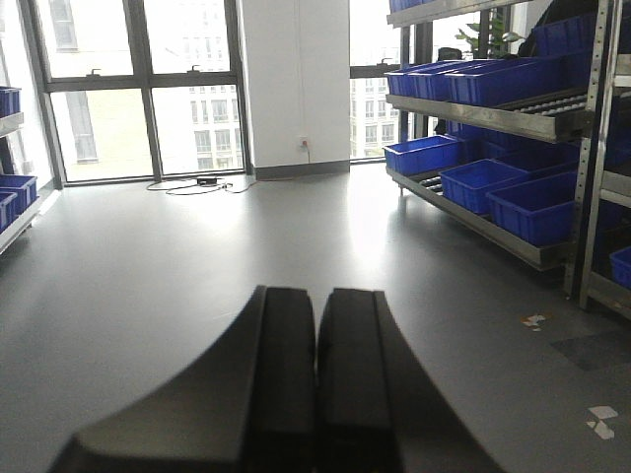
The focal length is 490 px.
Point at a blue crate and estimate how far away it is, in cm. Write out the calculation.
Location: (430, 153)
Edges: (386, 163), (460, 147)
Span in pixels = √((460 - 386)² + (163 - 147)²) = 76 px
True span ≈ 50.5 cm
Depth = focal length · true span / span in pixels = 490 · 50.5 / 76 = 325.6 cm
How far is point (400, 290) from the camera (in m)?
2.122
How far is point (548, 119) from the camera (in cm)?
196.4
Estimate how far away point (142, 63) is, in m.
4.020
